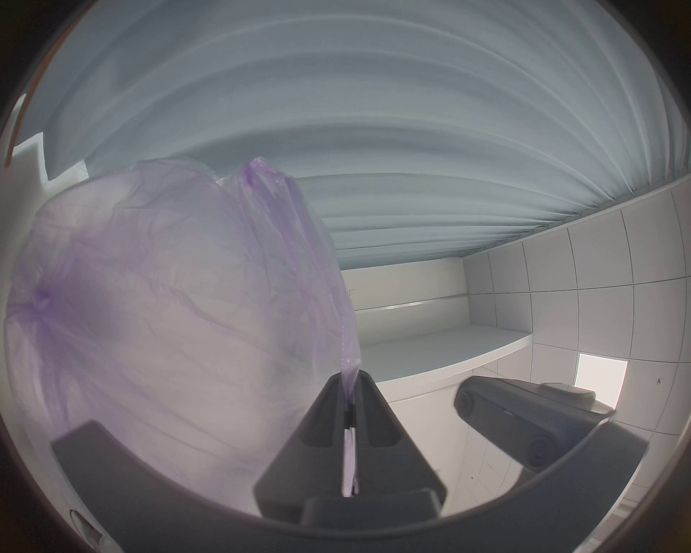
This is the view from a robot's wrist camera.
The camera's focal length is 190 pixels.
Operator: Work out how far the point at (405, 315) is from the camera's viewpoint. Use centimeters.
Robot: 164.5 cm
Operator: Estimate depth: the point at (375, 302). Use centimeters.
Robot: 164.1 cm
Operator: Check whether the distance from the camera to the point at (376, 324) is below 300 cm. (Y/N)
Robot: Y
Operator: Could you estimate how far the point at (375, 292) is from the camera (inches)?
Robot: 65.2 in
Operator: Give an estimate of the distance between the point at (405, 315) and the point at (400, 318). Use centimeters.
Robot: 5.3 cm
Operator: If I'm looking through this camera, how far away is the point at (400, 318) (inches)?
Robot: 64.7 in
